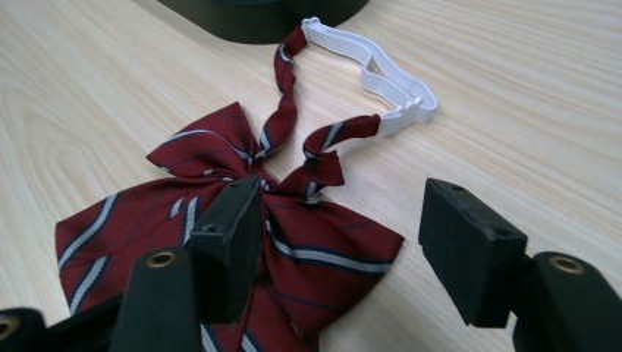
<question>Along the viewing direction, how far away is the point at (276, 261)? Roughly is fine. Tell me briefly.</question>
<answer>Somewhere near 128 millimeters.</answer>
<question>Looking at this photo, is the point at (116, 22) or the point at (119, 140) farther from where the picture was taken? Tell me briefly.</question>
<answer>The point at (116, 22) is further.</answer>
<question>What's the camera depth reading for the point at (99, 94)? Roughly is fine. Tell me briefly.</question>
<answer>The point at (99, 94) sits about 213 millimeters away.</answer>
